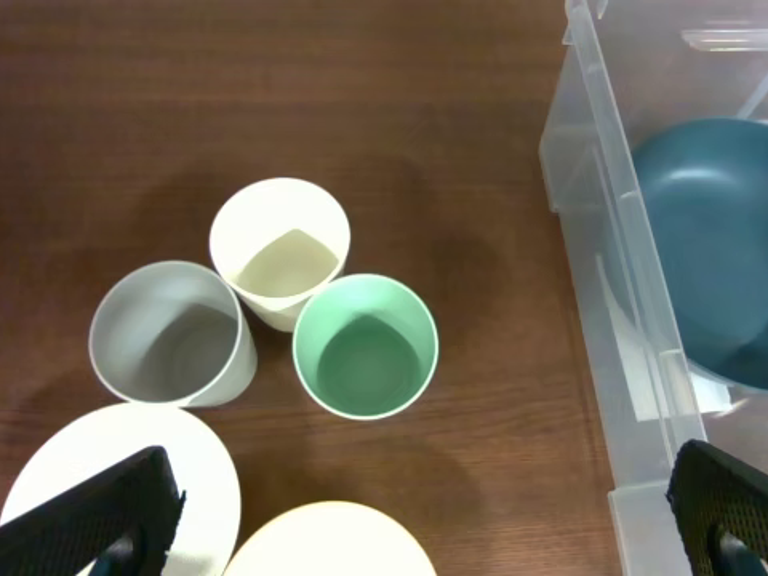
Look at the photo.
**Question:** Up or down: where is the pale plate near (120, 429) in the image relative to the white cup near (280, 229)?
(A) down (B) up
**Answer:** A

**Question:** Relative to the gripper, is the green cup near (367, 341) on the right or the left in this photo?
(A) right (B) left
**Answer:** B

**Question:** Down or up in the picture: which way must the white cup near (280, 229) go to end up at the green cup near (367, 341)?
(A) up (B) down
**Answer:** B

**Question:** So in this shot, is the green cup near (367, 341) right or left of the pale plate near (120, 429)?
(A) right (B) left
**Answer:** A

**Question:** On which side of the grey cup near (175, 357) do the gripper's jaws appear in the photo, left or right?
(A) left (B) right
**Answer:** B

